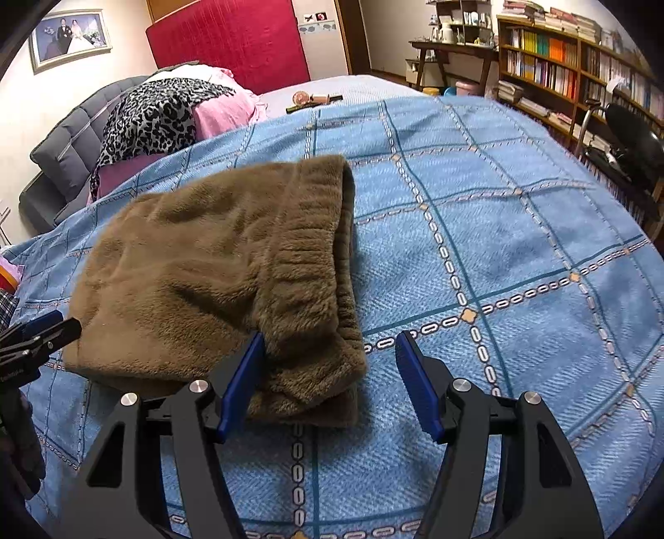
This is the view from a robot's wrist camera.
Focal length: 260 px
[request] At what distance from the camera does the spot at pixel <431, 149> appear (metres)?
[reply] 0.320
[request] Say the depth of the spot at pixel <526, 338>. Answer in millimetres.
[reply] 139
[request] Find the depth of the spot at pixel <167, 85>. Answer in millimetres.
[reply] 787
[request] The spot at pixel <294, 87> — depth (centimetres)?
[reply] 190.3
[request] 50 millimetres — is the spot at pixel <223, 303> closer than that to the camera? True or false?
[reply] False.
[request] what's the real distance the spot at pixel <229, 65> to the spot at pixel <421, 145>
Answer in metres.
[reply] 3.187
